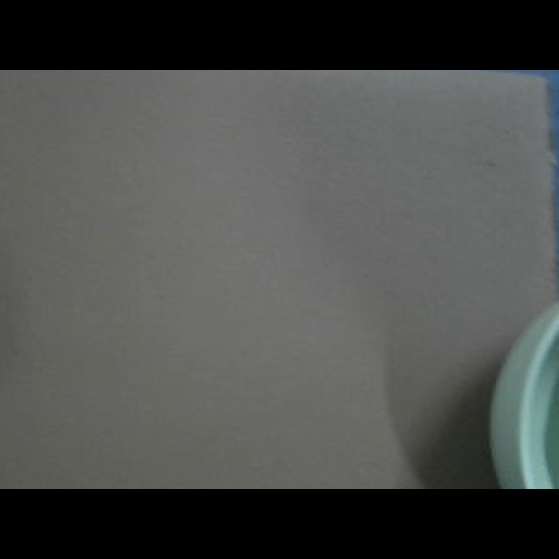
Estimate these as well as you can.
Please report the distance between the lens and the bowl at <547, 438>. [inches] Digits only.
13.7
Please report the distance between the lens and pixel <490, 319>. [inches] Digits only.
14.0
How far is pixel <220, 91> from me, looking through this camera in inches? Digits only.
12.9
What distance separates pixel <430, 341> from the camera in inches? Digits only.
13.6
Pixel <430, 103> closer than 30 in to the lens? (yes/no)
Yes.
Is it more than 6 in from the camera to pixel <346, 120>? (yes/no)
Yes.
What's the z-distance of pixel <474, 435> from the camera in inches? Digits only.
13.7
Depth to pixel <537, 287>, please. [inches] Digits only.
14.4
